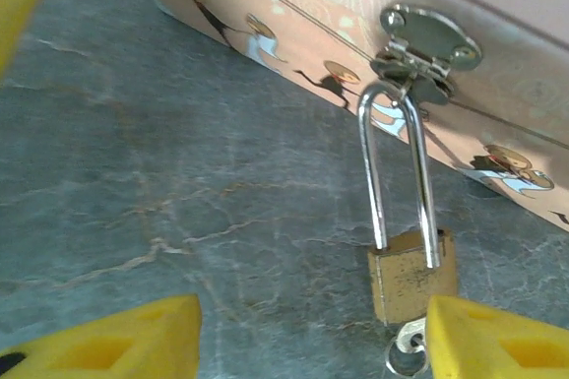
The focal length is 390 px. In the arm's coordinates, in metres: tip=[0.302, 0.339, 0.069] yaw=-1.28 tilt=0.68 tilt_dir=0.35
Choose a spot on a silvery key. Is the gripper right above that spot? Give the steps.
Silvery key: at (407, 348)
Spot straight below the gripper: (321, 294)
Offset right in the picture ≈ 0.030 m
Offset up in the picture ≈ -0.018 m
Picture right, in the arm's axes = (cos(yaw), sin(yaw)) = (cos(-1.28), sin(-1.28)) = (0.287, -0.958)
Picture up, in the arm's axes = (-sin(yaw), cos(yaw)) = (0.958, 0.287)
Move = offset right × picture right + offset up × picture up = 0.030 × (0.287, -0.958) + (-0.018) × (0.958, 0.287) = (-0.009, -0.034) m
Goal = tip + move = (0.302, 0.339) + (-0.009, -0.034) = (0.293, 0.305) m
Distance to move = √((-0.009)² + (-0.034)²) = 0.035 m
Lined up (within 0.02 m)? 0.035 ≥ 0.02, so no
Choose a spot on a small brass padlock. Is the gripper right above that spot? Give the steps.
Small brass padlock: at (413, 282)
Spot straight below the gripper: (321, 294)
Offset right in the picture ≈ 0.030 m
Offset up in the picture ≈ 0.005 m
Picture right, in the arm's axes = (cos(yaw), sin(yaw)) = (cos(-1.28), sin(-1.28)) = (0.287, -0.958)
Picture up, in the arm's axes = (-sin(yaw), cos(yaw)) = (0.958, 0.287)
Move = offset right × picture right + offset up × picture up = 0.030 × (0.287, -0.958) + 0.005 × (0.958, 0.287) = (0.013, -0.027) m
Goal = tip + move = (0.302, 0.339) + (0.013, -0.027) = (0.315, 0.312) m
Distance to move = √(0.013² + (-0.027)²) = 0.030 m
Lined up (within 0.02 m)? 0.030 ≥ 0.02, so no
